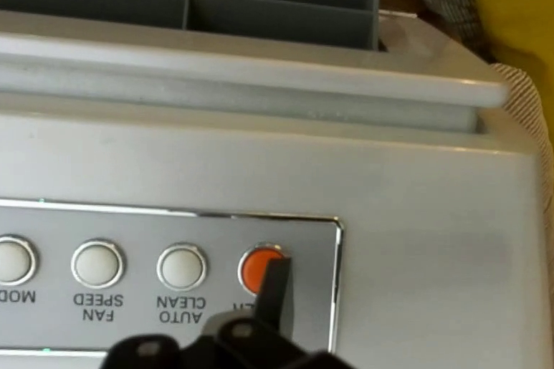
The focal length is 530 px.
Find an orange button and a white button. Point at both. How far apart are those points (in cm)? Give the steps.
Orange button: at (246, 266), depth ≈ 17.4 cm
White button: at (97, 263), depth ≈ 16.7 cm
Difference across the image ≈ 4.6 cm
Depth difference = 17.4 - 16.7 = 0.7 cm
Distance = sqrt(difference across the image^2 + depth difference^2) = sqrt(4.6^2 + 0.7^2) = 4.7 cm
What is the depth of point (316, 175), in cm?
17.4
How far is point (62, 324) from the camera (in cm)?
16.8
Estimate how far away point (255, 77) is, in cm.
17.5
